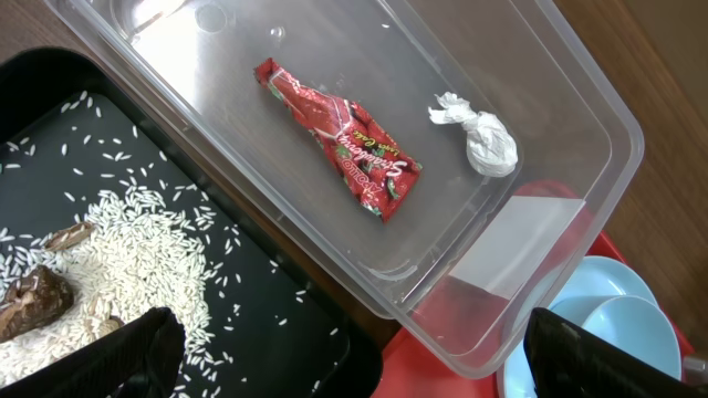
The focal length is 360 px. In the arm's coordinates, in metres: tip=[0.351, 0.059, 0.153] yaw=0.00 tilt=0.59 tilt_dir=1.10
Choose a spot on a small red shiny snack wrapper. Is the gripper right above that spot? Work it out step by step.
Small red shiny snack wrapper: at (379, 170)
Going straight down, the gripper lands at: (284, 262)
Error right in the image ≈ 0.065 m
Error up in the image ≈ 0.066 m
Image right, in the arm's axes = (cos(yaw), sin(yaw)) = (cos(0.00), sin(0.00)) = (1.000, 0.000)
Image up, in the arm's axes = (-sin(yaw), cos(yaw)) = (0.000, 1.000)
Move = error right * image right + error up * image up = 0.065 * (1.000, 0.000) + 0.066 * (0.000, 1.000) = (0.065, 0.066) m
Goal = tip + move = (0.351, 0.059) + (0.065, 0.066) = (0.416, 0.125) m
Length of the move = sqrt(0.065^2 + 0.066^2) = 0.093 m
Lined up (within 0.02 m)? 0.093 >= 0.02, so no
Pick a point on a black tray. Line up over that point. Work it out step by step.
Black tray: at (291, 355)
Going straight down, the gripper lands at: (284, 262)
Error right in the image ≈ 0.007 m
Error up in the image ≈ -0.064 m
Image right, in the arm's axes = (cos(yaw), sin(yaw)) = (cos(0.00), sin(0.00)) = (1.000, 0.000)
Image up, in the arm's axes = (-sin(yaw), cos(yaw)) = (0.000, 1.000)
Move = error right * image right + error up * image up = 0.007 * (1.000, 0.000) + (-0.064) * (0.000, 1.000) = (0.007, -0.064) m
Goal = tip + move = (0.351, 0.059) + (0.007, -0.064) = (0.358, -0.005) m
Length of the move = sqrt(0.007^2 + (-0.064)^2) = 0.064 m
Lined up to begin with (within 0.02 m)? 0.064 >= 0.02, so no
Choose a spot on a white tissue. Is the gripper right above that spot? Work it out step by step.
White tissue: at (492, 156)
Going straight down, the gripper lands at: (284, 262)
Error right in the image ≈ 0.149 m
Error up in the image ≈ 0.079 m
Image right, in the arm's axes = (cos(yaw), sin(yaw)) = (cos(0.00), sin(0.00)) = (1.000, 0.000)
Image up, in the arm's axes = (-sin(yaw), cos(yaw)) = (0.000, 1.000)
Move = error right * image right + error up * image up = 0.149 * (1.000, 0.000) + 0.079 * (0.000, 1.000) = (0.149, 0.079) m
Goal = tip + move = (0.351, 0.059) + (0.149, 0.079) = (0.500, 0.138) m
Length of the move = sqrt(0.149^2 + 0.079^2) = 0.169 m
Lined up (within 0.02 m)? 0.169 >= 0.02, so no
